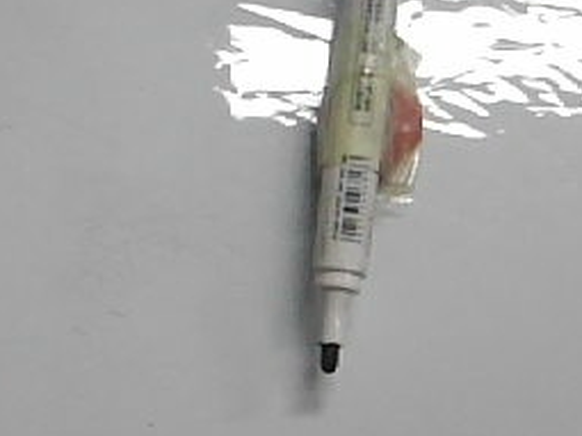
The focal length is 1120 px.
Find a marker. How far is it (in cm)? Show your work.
Location: (359, 71)
Endpoints: (318, 125), (383, 133)
Size in pixels = sqrt((383 - 318)^2 + (133 - 125)^2) = 65 px
Physical size: about 1.8 cm
Distance = focal length * physical size / size in pixels = 1120 * 1.8 / 65 = 31.0 cm
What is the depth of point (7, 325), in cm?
30.9
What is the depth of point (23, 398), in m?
0.303
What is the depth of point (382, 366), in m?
0.307
